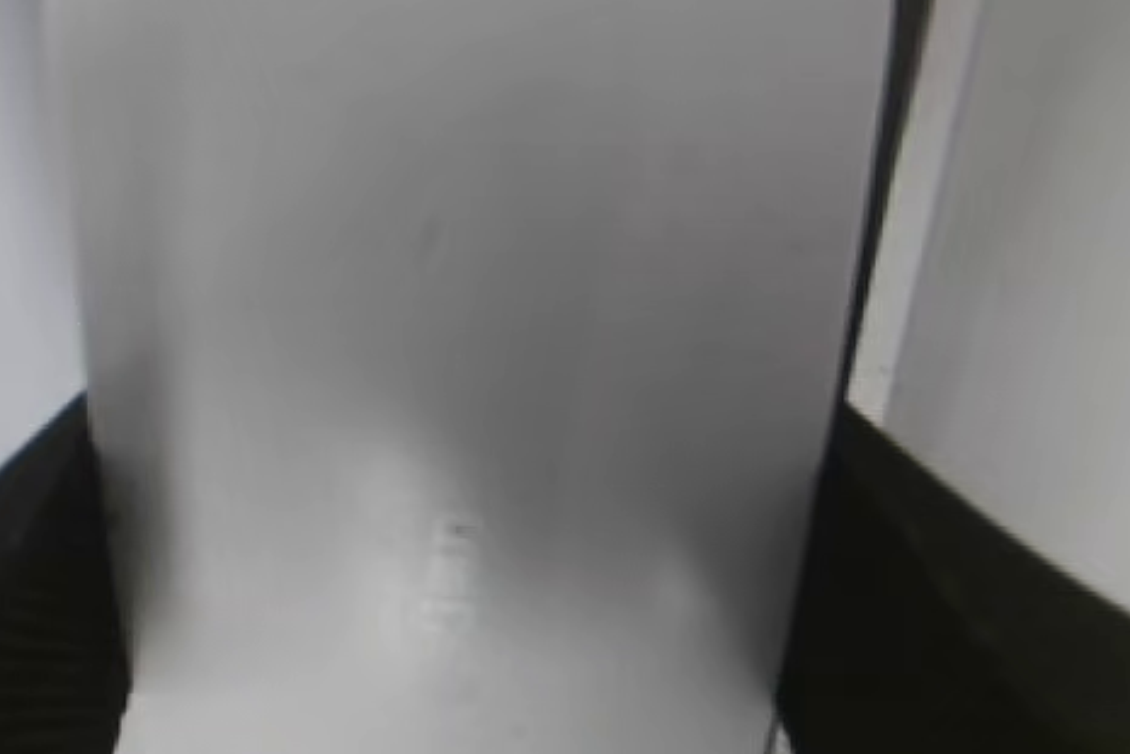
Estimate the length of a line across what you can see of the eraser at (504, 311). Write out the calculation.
Physical span ≈ 6.1 cm
Opposite edges: (83, 311), (845, 311)
Apparent span = 845 - 83 = 762 px
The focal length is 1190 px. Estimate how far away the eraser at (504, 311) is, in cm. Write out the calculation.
Depth = focal length * physical span / apparent span = 1190 * 6.1 / 762 = 9.5 cm
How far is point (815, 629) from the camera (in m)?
0.10
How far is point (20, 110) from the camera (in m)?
0.13
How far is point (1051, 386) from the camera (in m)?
0.15
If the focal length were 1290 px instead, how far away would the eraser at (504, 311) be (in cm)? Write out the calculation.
Depth = focal length * physical span / apparent span = 1290 * 6.1 / 762 = 10.3 cm
